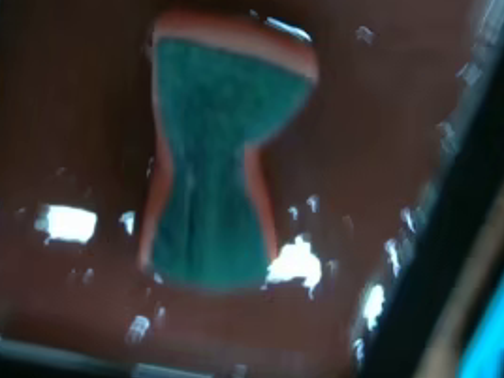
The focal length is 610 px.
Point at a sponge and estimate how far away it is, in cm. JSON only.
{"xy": [234, 70], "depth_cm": 19.1}
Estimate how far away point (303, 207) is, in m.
0.240
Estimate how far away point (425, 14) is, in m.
0.209
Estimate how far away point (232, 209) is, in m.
0.215
